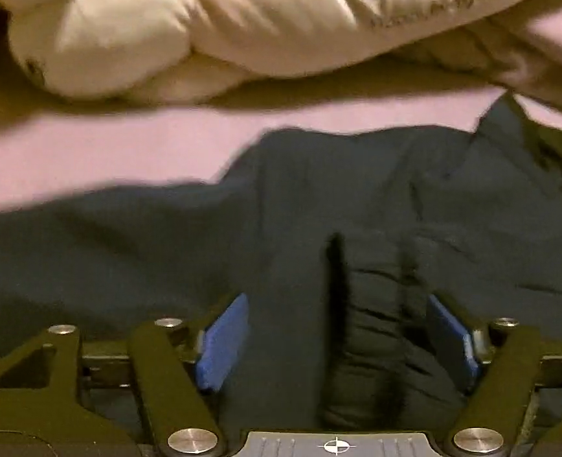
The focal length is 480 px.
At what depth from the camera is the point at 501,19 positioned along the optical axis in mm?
435

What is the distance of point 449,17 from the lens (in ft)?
1.254

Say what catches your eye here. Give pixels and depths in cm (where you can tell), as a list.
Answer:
- large dark navy garment (73,246): 22.7 cm
- cloth (371,338)
- lilac bed sheet (8,157): 31.4 cm

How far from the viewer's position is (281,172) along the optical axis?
0.884ft

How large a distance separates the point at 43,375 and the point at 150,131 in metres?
0.293

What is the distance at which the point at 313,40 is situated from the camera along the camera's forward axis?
368 millimetres

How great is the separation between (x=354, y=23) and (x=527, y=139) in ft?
0.543

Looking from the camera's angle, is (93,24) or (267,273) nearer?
(267,273)

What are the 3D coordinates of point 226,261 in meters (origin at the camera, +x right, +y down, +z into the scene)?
(-0.026, 0.016, 0.232)

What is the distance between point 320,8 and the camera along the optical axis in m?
0.349

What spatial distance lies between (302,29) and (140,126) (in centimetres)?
14.8

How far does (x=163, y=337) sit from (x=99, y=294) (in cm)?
12.4

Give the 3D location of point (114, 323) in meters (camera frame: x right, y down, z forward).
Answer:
(-0.072, 0.042, 0.199)

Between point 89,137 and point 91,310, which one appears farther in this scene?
point 89,137

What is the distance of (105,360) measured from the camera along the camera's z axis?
3.67 inches

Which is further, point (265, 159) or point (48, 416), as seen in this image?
point (265, 159)

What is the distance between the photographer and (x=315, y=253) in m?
0.235

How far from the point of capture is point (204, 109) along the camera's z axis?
0.390m
